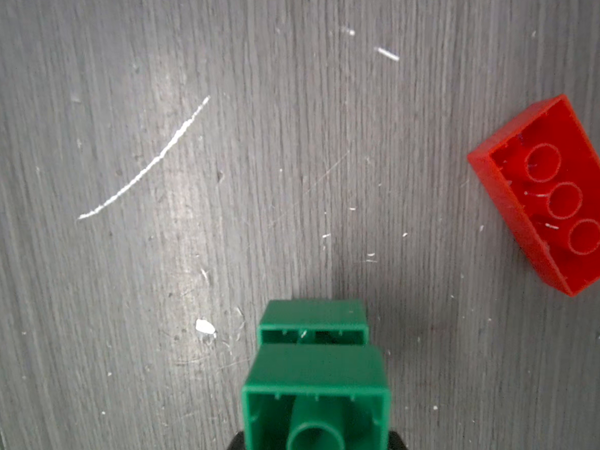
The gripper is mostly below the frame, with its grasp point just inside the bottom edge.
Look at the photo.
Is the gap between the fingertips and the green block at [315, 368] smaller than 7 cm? Yes.
